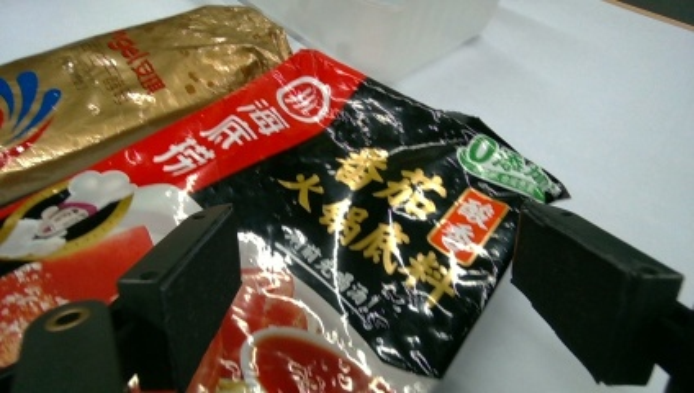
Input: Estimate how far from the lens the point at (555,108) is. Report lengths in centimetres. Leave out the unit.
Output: 22.4
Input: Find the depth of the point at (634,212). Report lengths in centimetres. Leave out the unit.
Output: 17.8
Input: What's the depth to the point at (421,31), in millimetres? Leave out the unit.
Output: 206
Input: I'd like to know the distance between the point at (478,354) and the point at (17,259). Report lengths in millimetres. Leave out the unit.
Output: 150
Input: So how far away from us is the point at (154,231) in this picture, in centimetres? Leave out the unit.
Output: 11.1
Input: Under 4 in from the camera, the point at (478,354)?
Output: No
